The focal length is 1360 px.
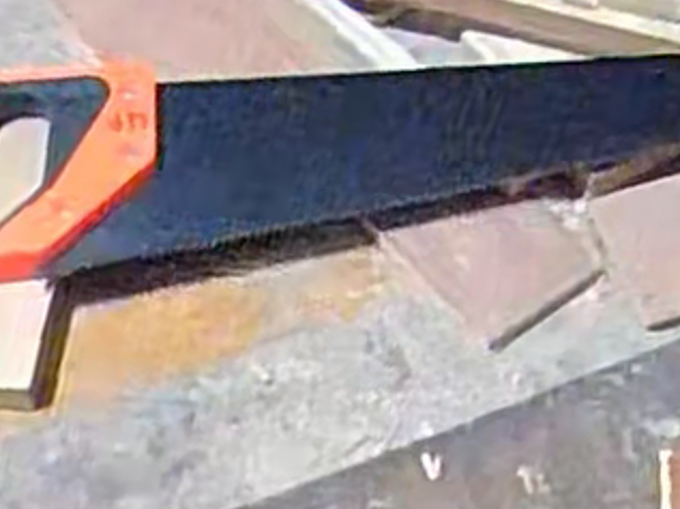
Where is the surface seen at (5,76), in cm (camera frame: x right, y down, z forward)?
(-16.9, -9.0, 68.2)

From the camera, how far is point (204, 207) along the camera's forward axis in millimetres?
648

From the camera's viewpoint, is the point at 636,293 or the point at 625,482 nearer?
the point at 625,482

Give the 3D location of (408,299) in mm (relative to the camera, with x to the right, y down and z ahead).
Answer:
(32, 21, 633)

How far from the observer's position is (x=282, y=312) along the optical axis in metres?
0.64

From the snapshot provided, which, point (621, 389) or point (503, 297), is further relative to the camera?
point (503, 297)

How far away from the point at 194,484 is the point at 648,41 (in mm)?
321

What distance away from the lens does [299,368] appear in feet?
2.03

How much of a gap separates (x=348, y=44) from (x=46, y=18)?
0.577 feet

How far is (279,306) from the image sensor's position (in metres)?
0.64

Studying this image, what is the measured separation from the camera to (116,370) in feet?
2.03

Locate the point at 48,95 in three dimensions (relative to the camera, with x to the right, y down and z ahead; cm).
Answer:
(-14.4, -7.8, 66.5)

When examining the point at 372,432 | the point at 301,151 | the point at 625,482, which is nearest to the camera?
the point at 625,482

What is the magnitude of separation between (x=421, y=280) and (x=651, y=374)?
130mm

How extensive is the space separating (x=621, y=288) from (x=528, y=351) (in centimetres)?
5.4

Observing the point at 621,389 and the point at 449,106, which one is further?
the point at 449,106

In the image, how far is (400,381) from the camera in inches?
23.99

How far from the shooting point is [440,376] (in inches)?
23.96

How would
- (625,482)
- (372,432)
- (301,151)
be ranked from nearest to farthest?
(625,482)
(372,432)
(301,151)

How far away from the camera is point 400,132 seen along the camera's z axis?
66.1 cm

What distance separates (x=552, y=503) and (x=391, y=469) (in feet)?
0.20

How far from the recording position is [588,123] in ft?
2.18

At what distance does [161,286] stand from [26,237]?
0.07m
